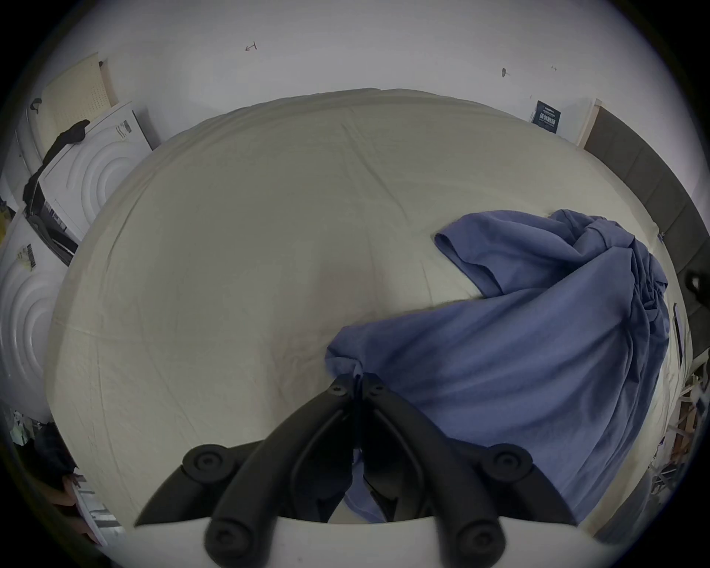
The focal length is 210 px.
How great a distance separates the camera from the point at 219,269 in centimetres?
15.4

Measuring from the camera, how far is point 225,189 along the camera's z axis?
0.698ft

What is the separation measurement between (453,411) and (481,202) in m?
0.19

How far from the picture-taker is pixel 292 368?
117 mm

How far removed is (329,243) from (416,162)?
15.5cm

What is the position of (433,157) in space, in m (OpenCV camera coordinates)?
(0.098, -0.161, 0.223)

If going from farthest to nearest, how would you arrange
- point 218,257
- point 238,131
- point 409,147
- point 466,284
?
point 238,131 → point 409,147 → point 218,257 → point 466,284

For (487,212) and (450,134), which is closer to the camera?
(487,212)

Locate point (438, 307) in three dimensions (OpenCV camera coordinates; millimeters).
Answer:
(54, 15, 130)

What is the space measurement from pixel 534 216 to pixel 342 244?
0.19 meters

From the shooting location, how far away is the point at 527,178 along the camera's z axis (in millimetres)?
214

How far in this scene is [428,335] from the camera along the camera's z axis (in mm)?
120

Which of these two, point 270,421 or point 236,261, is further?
point 236,261

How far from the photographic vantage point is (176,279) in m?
0.15

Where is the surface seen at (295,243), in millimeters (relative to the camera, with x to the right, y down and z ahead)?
(-48, -33, 161)

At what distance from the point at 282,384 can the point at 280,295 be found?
60 millimetres

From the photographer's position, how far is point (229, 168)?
24.1cm

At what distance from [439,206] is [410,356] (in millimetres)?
136

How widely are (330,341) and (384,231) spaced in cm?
9.4

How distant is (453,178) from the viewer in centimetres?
20.0

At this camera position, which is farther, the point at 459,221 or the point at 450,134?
the point at 450,134

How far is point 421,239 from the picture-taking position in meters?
0.16

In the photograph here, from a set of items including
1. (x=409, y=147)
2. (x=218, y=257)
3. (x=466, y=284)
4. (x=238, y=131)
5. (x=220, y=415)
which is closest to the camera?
(x=220, y=415)
